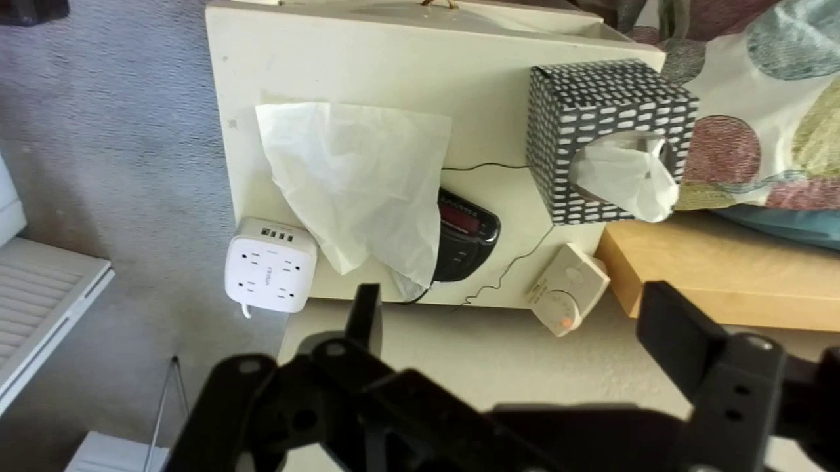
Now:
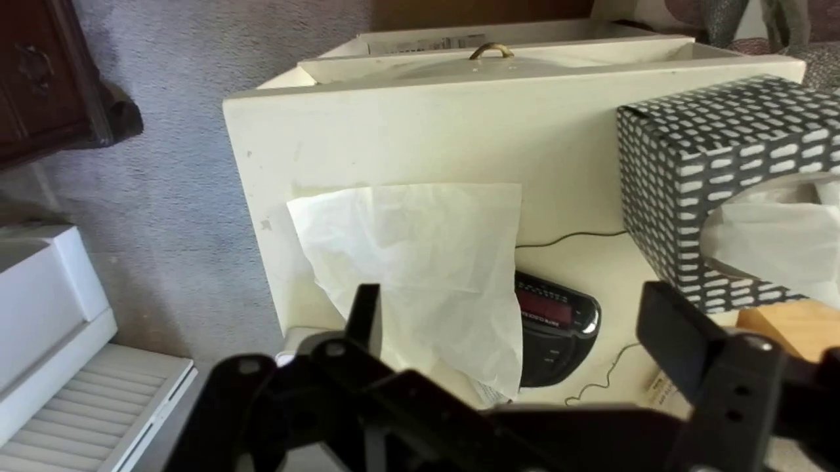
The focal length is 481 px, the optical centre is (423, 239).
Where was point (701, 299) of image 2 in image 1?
[565, 212]
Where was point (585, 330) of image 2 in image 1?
[487, 239]
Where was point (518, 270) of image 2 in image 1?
[442, 187]
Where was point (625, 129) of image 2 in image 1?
[534, 85]
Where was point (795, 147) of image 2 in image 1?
[634, 112]
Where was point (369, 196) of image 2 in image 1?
[327, 110]
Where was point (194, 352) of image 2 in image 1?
[112, 253]
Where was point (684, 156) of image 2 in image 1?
[565, 108]
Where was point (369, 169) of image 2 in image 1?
[330, 87]
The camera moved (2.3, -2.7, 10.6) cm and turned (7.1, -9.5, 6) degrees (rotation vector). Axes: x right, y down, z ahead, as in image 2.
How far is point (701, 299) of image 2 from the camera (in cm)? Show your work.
Same point in image 1: (565, 212)
Lens distortion: small
Corrected for the turn = (565, 212) rotated by (-7.1, 9.5, -6) degrees = (656, 252)
Shift in y = 252 - 299 = -47 px
Pixels from centre = 252 - 239 = 13 px
Depth = (focal length * move down - pixels from centre * move ahead) / shift = (481 * (-2.7) - 13 * 10.6) / (-47) = (-1298.7 - 137.8) / (-47) = -1436.5 / (-47) = 30.6 cm
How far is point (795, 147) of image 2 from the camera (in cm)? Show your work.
Same point in image 1: (634, 112)
Lens distortion: small
Corrected for the turn = (634, 112) rotated by (-7.1, 9.5, -6) degrees = (717, 139)
Shift in x = 717 - 795 = -78 px
Pixels from centre = 717 - 423 = 294 px
Depth = (focal length * move right - pixels from centre * move ahead) / shift = (481 * 2.3 - 294 * 10.6) / (-78) = (1106.3 - 3116.4) / (-78) = -2010.1 / (-78) = 25.8 cm
